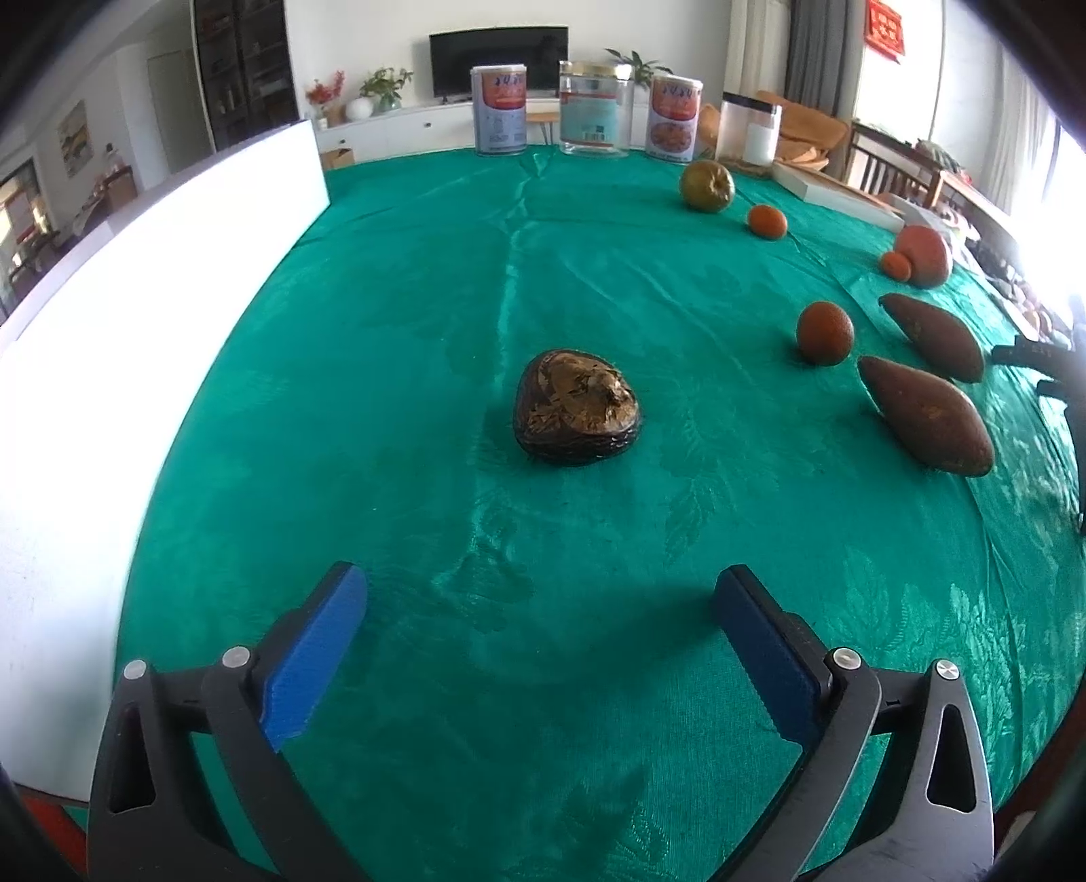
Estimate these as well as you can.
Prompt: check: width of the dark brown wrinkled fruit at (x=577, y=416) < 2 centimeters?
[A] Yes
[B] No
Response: [B] No

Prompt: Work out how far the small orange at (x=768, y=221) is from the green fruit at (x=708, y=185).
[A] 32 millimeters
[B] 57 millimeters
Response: [B] 57 millimeters

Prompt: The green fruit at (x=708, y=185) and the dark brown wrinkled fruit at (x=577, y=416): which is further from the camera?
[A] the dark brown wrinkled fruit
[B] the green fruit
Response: [B] the green fruit

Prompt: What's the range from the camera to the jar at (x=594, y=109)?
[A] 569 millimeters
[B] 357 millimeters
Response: [B] 357 millimeters

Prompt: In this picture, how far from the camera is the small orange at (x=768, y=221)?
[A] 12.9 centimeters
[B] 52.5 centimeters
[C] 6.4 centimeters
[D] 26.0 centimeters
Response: [D] 26.0 centimeters

